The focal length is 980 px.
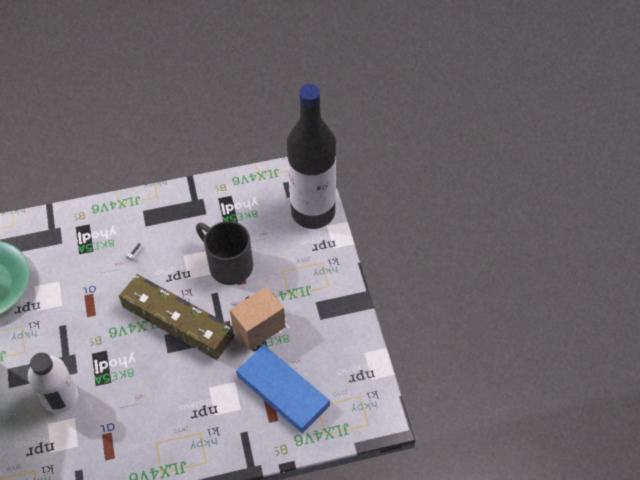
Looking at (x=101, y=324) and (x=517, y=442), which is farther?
(x=517, y=442)

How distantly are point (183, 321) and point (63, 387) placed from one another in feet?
0.672

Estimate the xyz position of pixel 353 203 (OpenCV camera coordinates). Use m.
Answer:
(0.093, -0.102, 2.739)

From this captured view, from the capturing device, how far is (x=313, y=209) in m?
1.602

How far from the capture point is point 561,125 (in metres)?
2.882

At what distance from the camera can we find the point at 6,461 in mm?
1435

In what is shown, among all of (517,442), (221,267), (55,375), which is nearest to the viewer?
(55,375)

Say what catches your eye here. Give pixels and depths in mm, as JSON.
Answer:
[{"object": "bottle", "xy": [311, 164], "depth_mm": 1501}]

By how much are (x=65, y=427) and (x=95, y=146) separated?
152.7 cm

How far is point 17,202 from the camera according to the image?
275.4 centimetres

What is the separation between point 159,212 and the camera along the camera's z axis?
1673 millimetres

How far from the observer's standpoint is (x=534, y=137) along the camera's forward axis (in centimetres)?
285.9

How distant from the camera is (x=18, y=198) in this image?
2761 millimetres

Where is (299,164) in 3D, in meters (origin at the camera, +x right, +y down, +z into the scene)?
(-0.031, -0.116, 1.508)

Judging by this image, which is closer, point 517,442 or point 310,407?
point 310,407

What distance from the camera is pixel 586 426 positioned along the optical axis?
237.2 cm

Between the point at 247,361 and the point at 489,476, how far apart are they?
102.9cm

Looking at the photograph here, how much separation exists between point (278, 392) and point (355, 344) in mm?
149
